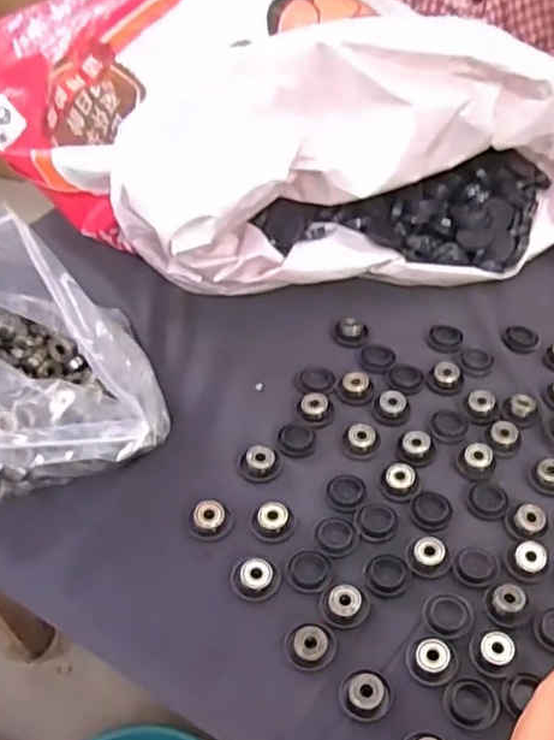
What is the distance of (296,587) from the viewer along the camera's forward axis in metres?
0.457

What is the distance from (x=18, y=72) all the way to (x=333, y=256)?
389 mm

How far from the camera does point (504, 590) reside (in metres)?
0.440

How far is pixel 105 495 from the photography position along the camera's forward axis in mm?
514

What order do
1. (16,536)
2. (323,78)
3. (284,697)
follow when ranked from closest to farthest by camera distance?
(284,697) < (16,536) < (323,78)

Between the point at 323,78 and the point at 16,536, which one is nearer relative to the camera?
the point at 16,536

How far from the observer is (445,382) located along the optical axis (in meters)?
0.593

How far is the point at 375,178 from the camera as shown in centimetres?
59.4

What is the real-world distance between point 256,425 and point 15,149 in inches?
15.64

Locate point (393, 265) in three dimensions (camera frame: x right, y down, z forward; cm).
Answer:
(10.9, -8.8, 64.6)

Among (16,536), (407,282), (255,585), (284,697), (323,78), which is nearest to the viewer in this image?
(284,697)

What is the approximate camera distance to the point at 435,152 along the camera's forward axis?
2.023 ft

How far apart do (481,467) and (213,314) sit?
288mm

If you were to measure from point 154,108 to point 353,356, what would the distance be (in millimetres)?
247

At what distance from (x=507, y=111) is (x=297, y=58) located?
192 millimetres

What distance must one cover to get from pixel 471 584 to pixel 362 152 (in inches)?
13.89

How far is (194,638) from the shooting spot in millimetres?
445

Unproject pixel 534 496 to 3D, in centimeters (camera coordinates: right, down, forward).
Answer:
(20.2, 10.0, 51.0)

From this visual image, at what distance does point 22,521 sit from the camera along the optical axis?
0.507 m

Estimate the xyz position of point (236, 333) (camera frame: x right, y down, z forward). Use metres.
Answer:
(-0.034, -0.026, 0.646)

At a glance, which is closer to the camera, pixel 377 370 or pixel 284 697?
pixel 284 697

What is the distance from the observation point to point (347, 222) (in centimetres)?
66.2

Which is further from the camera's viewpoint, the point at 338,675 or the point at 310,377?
the point at 310,377
